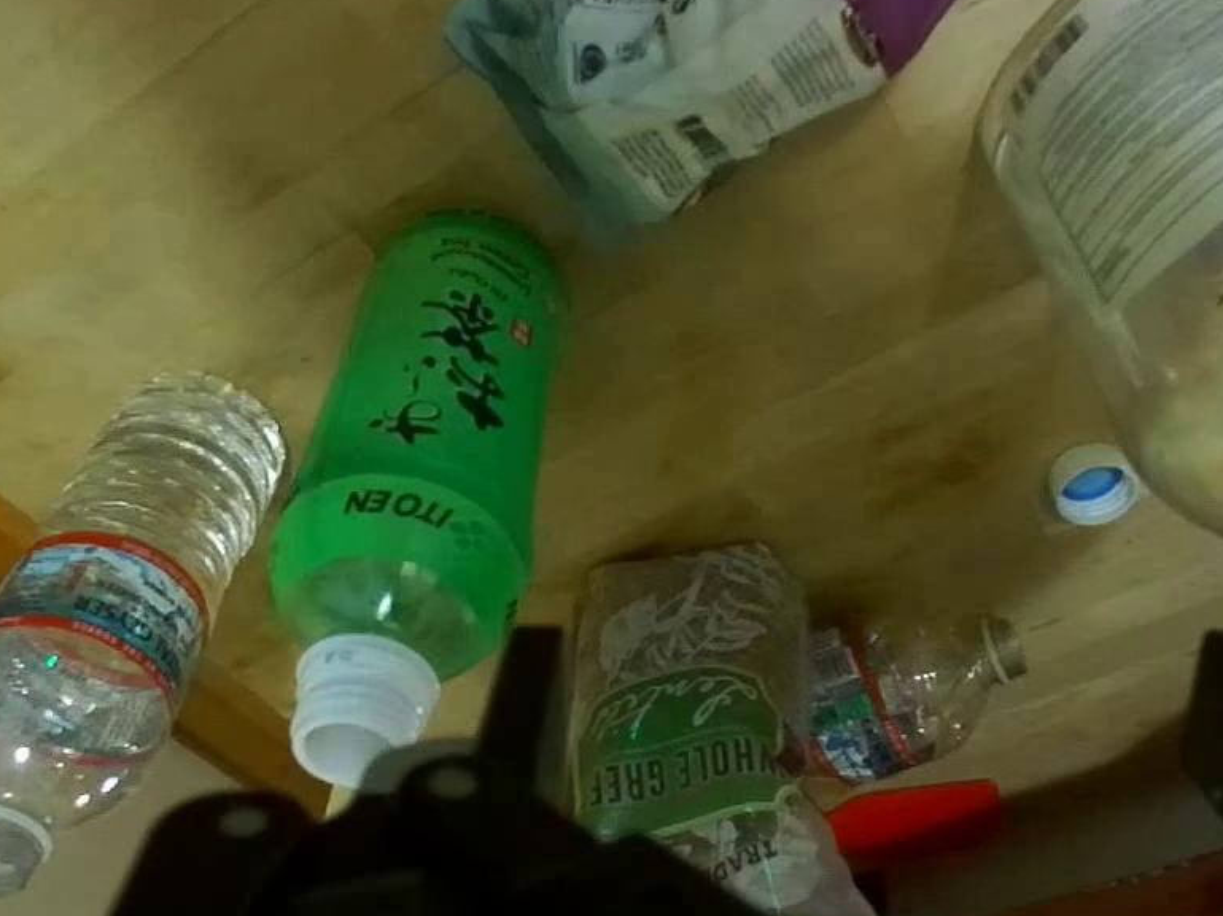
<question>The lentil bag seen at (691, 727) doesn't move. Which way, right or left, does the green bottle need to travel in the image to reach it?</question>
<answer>right</answer>
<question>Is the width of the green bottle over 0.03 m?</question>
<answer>yep</answer>
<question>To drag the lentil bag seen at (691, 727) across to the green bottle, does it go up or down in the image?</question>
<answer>up</answer>
